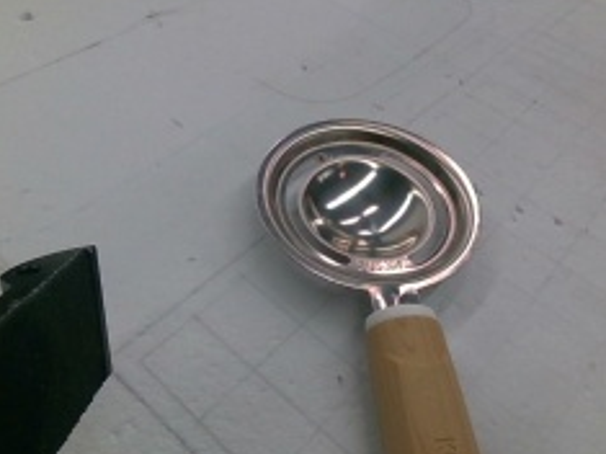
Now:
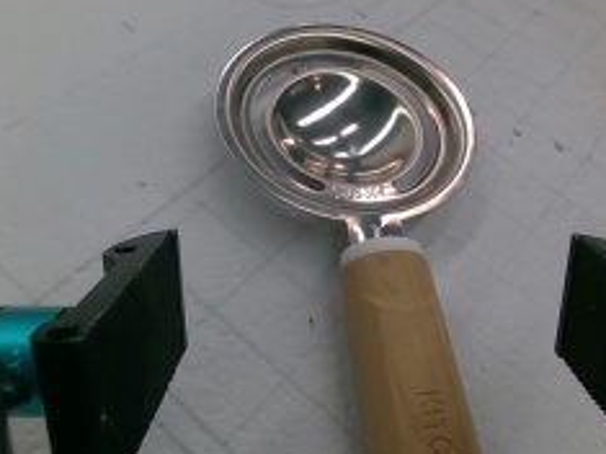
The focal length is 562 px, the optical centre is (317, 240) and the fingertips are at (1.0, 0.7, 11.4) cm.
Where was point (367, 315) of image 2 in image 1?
[389, 372]
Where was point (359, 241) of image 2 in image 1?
[381, 308]
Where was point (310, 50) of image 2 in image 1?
[336, 141]
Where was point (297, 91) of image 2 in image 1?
[325, 177]
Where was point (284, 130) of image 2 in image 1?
[314, 212]
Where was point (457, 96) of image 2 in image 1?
[463, 179]
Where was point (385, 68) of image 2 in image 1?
[400, 155]
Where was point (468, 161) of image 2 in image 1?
[475, 235]
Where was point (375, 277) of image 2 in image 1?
[395, 339]
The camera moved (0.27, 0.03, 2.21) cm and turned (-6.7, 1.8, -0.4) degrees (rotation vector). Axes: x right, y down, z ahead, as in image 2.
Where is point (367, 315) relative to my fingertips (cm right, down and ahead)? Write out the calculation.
In image 1: (389, 372)
Lens distortion: small
Corrected for the turn = (389, 372) rotated by (6.7, -1.8, 0.4) degrees = (369, 304)
Shift in y = 304 - 315 = -11 px
Pixels from centre = 304 - 240 = 64 px
Depth = (focal length · move down - pixels from centre · move ahead) / shift = (562 · 0.03 - 64 · 2.21) / (-11) = (16.86 - 141.44) / (-11) = -124.58 / (-11) = 11.3 cm
Right of the camera = (x - centre x) · depth / focal length = (367 - 317) · 11.3 / 562 = 1.0 cm
Down from the camera = (y - centre y) · depth / focal length = (315 - 240) · 11.3 / 562 = 1.5 cm
From the fingertips = (right, down, depth) - fingertips = (1.0, 1.5, 11.3) - (1.0, 0.7, 11.4) = (0.0, 0.8, -0.1) cm
Between the fingers? yes
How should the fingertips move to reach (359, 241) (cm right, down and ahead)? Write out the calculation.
In image 1: (381, 308)
Lens distortion: small
Corrected for the turn = (381, 308) rotated by (6.7, -1.8, 0.4) degrees = (363, 242)
Shift in x = 363 - 359 = 4 px, too small to triangulate
Depth ≈ 14.0 cm
Right of the camera = (x - centre x) · depth / focal length = (359 - 317) · 14.0 / 562 = 1.0 cm
Down from the camera = (y - centre y) · depth / focal length = (241 - 240) · 14.0 / 562 = 0.0 cm
From the fingertips = (right, down, depth) - fingertips = (1.0, 0.0, 14.0) - (1.0, 0.7, 11.4) = (0.0, -0.7, 2.6) cm
Between the fingers? no
